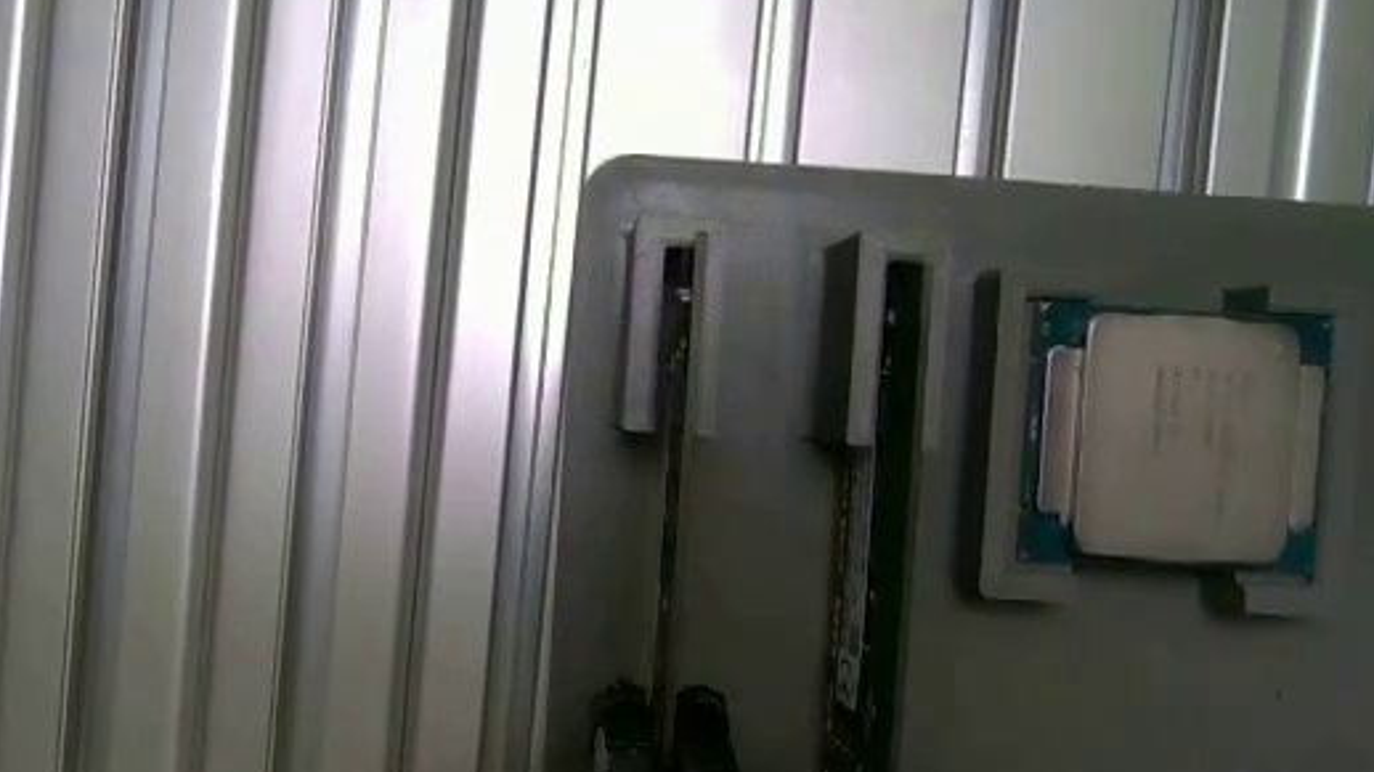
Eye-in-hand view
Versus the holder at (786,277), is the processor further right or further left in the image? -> Right.
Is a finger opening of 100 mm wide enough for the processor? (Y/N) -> Y.
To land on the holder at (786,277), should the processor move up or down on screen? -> Up.
